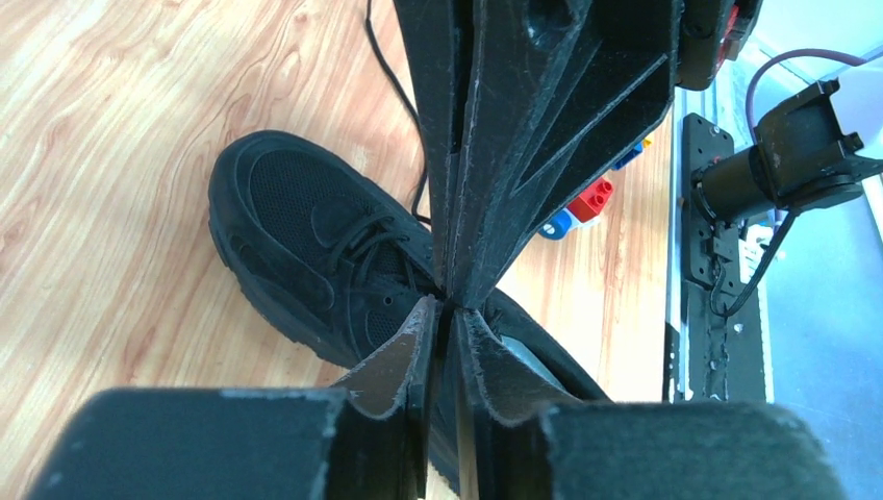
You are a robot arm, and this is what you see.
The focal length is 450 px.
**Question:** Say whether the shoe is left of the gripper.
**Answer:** Yes.

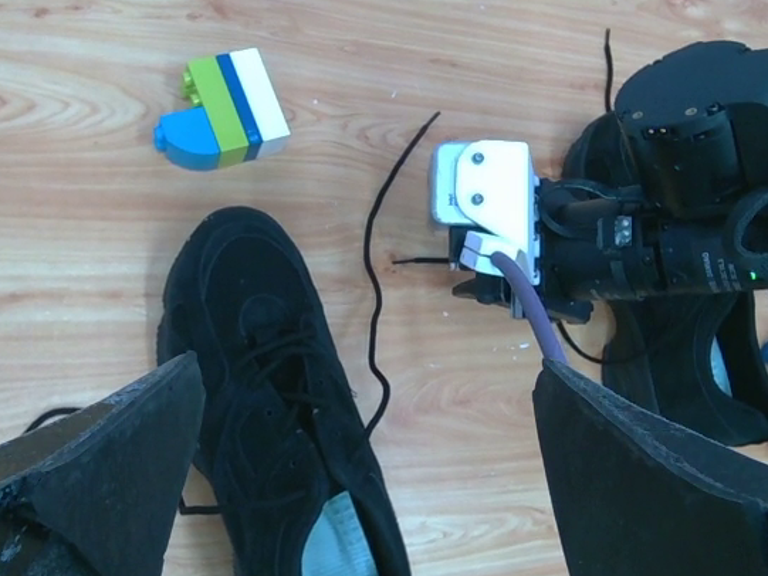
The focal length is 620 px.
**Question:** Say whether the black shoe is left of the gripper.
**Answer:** Yes.

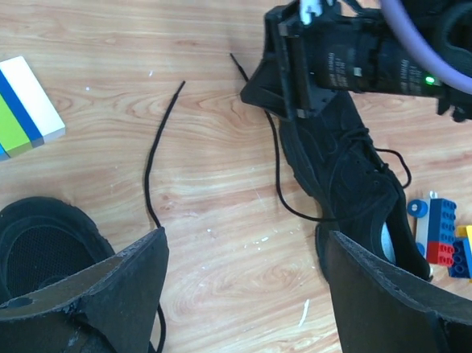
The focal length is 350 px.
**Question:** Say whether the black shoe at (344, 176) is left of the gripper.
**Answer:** No.

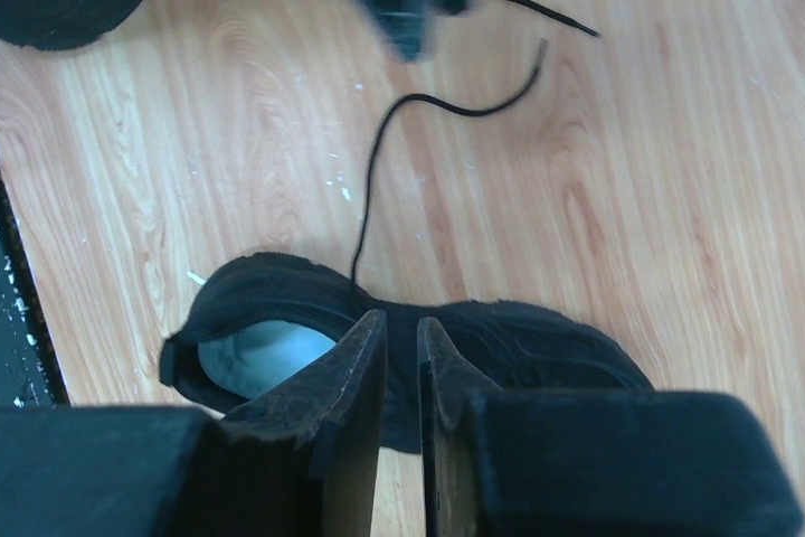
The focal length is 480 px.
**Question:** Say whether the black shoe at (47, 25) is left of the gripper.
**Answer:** Yes.

